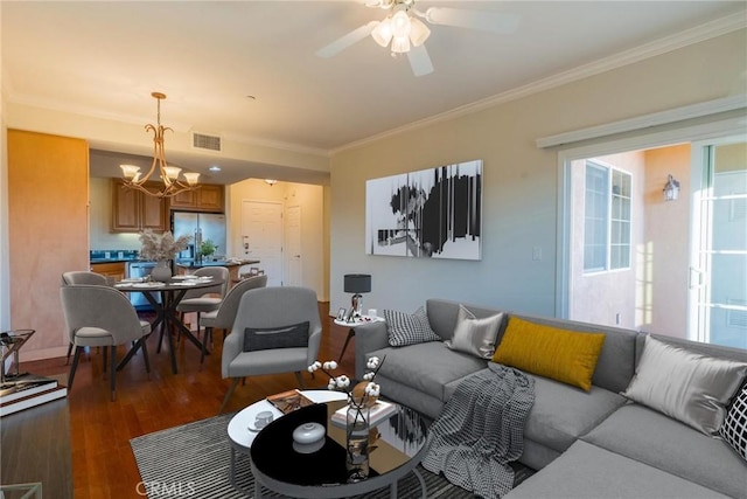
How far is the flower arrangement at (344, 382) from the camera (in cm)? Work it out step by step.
Opposite edges: (307, 367), (380, 367)
Real size ~ 37.3 cm
Apparent size = 380 - 307 = 73 px
Focal length ~ 370 px
Depth = focal length * real size / apparent size = 370 * 37.3 / 73 = 189.1 cm
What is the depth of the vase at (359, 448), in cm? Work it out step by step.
Opposite edges: (358, 405), (357, 482)
Real size ~ 35.5 cm
Apparent size = sqrt((358 - 357)**2 + (482 - 405)**2) = 77 px
Depth = focal length * real size / apparent size = 370 * 35.5 / 77 = 170.6 cm
